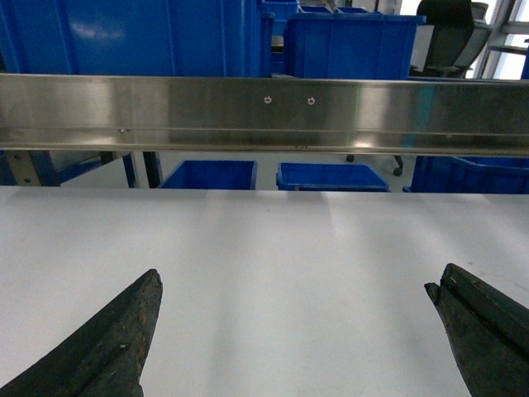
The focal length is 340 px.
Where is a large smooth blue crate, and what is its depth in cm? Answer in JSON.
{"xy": [355, 54], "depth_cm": 90.0}
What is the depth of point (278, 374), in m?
0.283
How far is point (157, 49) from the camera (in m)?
0.424
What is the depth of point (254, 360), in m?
0.294
